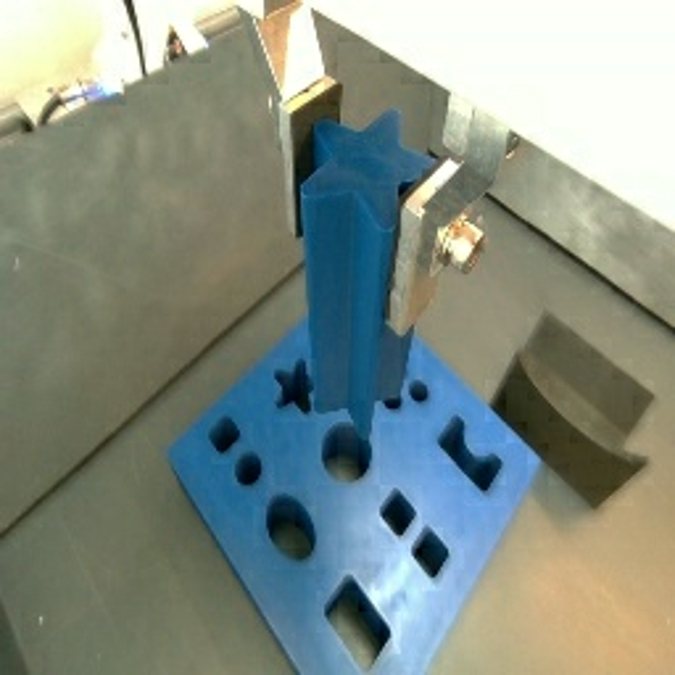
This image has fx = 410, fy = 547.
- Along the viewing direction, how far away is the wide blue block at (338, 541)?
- Approximately 12.7 inches.
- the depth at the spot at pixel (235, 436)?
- It's roughly 15.0 inches from the lens.
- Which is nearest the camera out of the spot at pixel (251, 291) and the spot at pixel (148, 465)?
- The spot at pixel (148, 465) is the nearer one.
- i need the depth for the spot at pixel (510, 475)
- I'd estimate 13.9 inches.
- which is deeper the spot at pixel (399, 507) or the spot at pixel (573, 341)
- The spot at pixel (573, 341) is further away.
